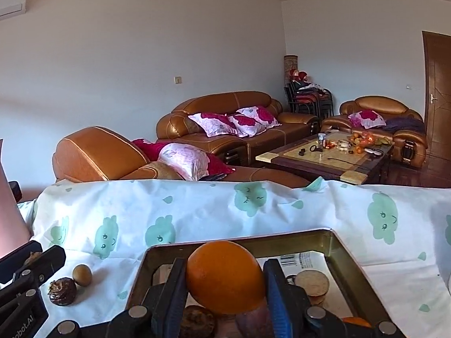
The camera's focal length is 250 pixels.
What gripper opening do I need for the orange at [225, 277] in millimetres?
around 35 millimeters
